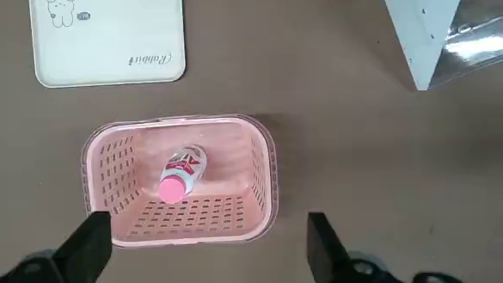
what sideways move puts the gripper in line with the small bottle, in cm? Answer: left by 6.5
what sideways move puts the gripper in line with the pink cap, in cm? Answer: left by 7.9
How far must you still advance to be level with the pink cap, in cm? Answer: 30.6
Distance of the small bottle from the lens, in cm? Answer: 51.4
